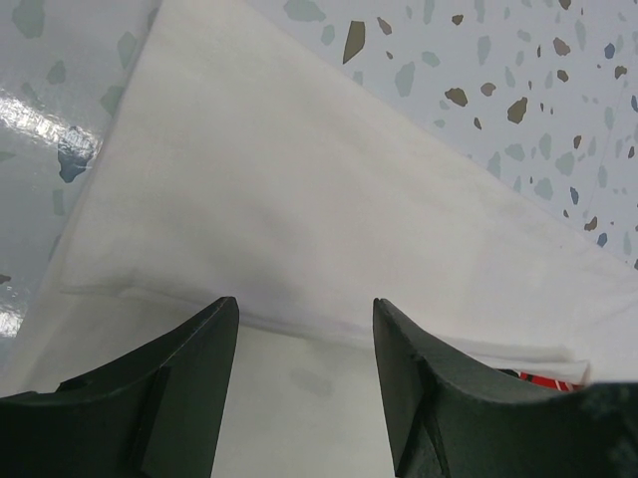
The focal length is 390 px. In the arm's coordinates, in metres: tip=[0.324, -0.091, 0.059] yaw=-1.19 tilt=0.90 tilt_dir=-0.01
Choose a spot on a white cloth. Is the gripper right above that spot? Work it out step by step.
White cloth: pixel (255, 179)
Spot straight below the gripper: (263, 288)
Error right in the image ~ -0.005 m
Error up in the image ~ 0.053 m
Image right, in the arm's axes = (cos(yaw), sin(yaw)) = (cos(-1.19), sin(-1.19)) = (0.372, -0.928)
Image up, in the arm's axes = (-sin(yaw), cos(yaw)) = (0.928, 0.372)
Move = error right * image right + error up * image up = -0.005 * (0.372, -0.928) + 0.053 * (0.928, 0.372) = (0.047, 0.024) m
Goal = tip + move = (0.324, -0.091) + (0.047, 0.024) = (0.371, -0.067) m
Distance to move = sqrt(0.047**2 + 0.024**2) = 0.053 m
Lined up (within 0.02 m)? 0.053 >= 0.02, so no
